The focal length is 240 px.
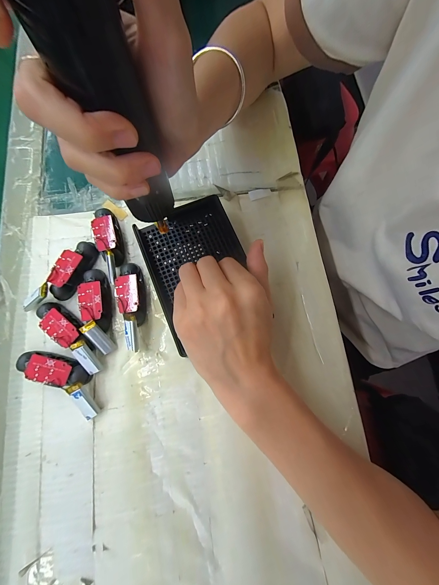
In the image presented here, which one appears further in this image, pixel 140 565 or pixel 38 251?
pixel 38 251

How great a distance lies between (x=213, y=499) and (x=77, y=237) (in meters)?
0.284

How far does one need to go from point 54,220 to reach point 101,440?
9.07 inches

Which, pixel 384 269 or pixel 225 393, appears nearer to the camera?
pixel 225 393

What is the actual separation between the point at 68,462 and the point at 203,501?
0.398ft

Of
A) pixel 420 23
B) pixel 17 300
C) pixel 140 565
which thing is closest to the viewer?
pixel 420 23

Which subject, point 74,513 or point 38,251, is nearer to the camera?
point 74,513

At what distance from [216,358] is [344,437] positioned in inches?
6.08

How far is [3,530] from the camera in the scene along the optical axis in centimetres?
19.2

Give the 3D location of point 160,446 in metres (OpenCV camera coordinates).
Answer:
(-0.052, 0.136, 0.210)

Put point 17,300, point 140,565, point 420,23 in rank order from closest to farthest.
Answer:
1. point 420,23
2. point 140,565
3. point 17,300

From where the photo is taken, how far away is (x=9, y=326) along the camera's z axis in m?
0.232

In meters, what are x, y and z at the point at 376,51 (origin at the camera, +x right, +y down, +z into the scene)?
(0.139, -0.213, 0.210)

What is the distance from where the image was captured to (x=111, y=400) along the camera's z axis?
21.9 centimetres

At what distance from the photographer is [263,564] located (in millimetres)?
195

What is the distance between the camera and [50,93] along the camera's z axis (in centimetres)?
9.7

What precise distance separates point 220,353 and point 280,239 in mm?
154

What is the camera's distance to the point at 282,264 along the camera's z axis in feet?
0.826

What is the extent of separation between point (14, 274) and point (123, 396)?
0.555ft

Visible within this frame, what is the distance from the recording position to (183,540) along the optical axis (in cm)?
19.4

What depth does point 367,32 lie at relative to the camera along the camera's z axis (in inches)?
7.64

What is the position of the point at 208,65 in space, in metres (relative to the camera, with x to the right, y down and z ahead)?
(-0.010, -0.200, 0.210)

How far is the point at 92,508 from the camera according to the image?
7.81 inches
